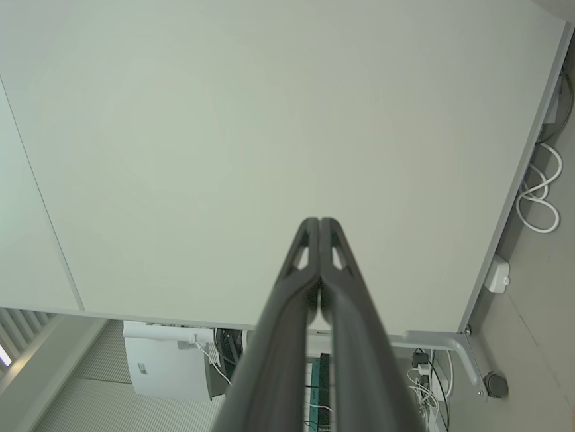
Distance from camera to pixel x=113, y=141: does it exceed 300 millimetres? (Y/N)
Y
Depth ordering question: pixel x=266, y=97 in front of pixel x=452, y=366 relative to the camera? (Y/N)
Y
Camera distance of pixel x=8, y=263? [millimeters]
Pixel x=8, y=263 lies at roughly 1005 millimetres from the camera.
How far from pixel x=393, y=125 is pixel x=8, y=263? [millimeters]
The distance of pixel x=8, y=263 from pixel x=393, y=125 is about 1144 millimetres.
Depth estimate for pixel x=482, y=257, please. [millimeters]
Pixel x=482, y=257 sits 807 millimetres from the camera.
what's the real distance pixel x=113, y=141 to pixel x=482, y=257
[millimeters]
Measured in 3D, the distance from pixel x=113, y=141 to pixel x=482, y=257 is 950 millimetres.
